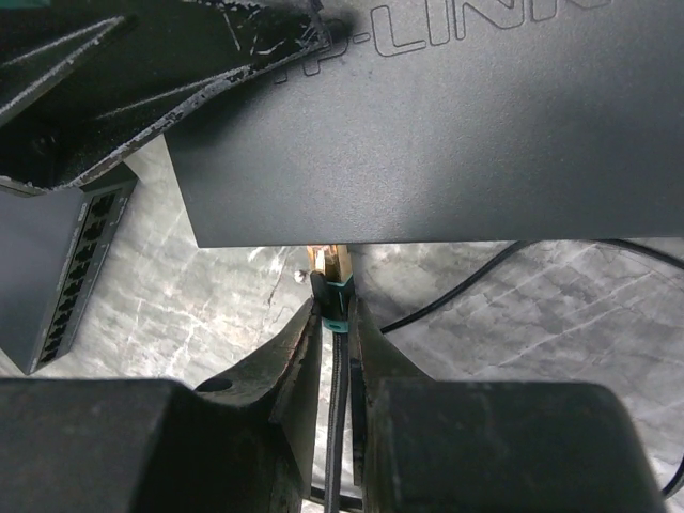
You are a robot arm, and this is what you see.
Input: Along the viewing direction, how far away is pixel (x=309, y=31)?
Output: 8.6 centimeters
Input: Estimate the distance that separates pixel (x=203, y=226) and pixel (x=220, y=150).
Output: 2.8 centimeters
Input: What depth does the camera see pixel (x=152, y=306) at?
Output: 20.8 centimeters
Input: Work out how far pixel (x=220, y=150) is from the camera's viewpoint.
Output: 12.0 centimeters
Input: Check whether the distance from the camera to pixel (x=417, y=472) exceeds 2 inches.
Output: No
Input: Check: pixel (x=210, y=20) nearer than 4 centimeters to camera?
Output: No
